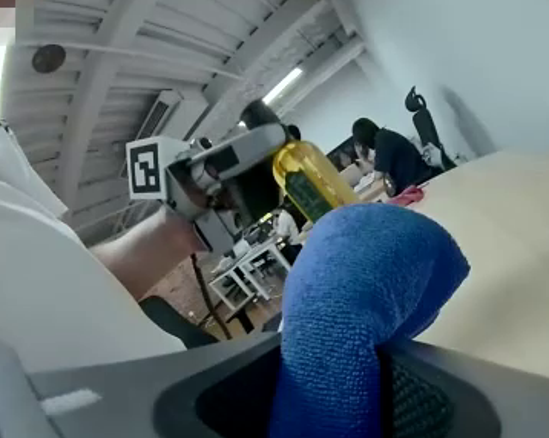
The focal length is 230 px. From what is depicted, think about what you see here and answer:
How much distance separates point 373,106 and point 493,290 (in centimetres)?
431.0

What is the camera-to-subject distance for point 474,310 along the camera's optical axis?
248 millimetres

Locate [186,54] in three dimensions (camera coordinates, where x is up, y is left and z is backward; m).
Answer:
(1.760, 1.027, -2.232)

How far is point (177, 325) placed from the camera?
1.128m

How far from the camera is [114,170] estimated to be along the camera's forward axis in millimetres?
3312

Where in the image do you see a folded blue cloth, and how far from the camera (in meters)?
(348, 354), 0.071 meters

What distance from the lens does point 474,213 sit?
433 mm

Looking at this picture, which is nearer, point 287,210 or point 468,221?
point 468,221

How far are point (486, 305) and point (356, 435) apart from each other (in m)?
0.324

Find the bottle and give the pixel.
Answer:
[310,183]

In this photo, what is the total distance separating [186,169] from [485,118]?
1.490m

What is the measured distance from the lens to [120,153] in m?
3.073

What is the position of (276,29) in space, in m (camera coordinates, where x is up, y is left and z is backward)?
(2.221, 0.072, -2.325)

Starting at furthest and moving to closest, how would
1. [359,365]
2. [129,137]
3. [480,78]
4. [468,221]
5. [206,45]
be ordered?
[129,137]
[206,45]
[480,78]
[468,221]
[359,365]

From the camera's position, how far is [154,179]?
0.229 meters

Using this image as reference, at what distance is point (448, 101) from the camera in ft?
4.202

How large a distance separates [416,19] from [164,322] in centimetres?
212.0

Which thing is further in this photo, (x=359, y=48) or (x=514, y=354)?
(x=359, y=48)

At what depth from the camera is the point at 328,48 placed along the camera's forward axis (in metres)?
3.489
